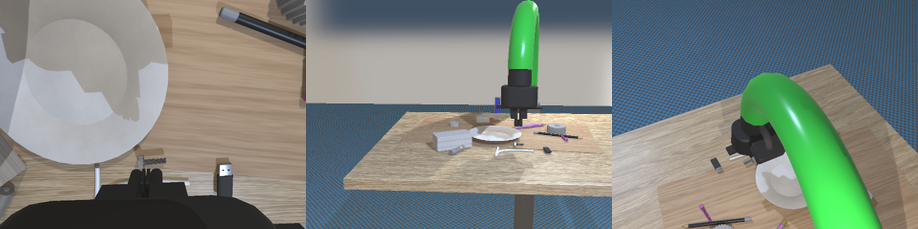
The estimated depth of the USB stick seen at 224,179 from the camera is 0.17 metres.
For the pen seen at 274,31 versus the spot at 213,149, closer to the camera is the pen seen at 274,31.
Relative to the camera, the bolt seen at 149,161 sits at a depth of 0.16 metres.
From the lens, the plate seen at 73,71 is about 0.15 metres away.
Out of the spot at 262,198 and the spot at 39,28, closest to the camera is the spot at 39,28.
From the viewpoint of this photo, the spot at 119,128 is 0.15 metres away.
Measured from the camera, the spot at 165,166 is 0.17 metres away.
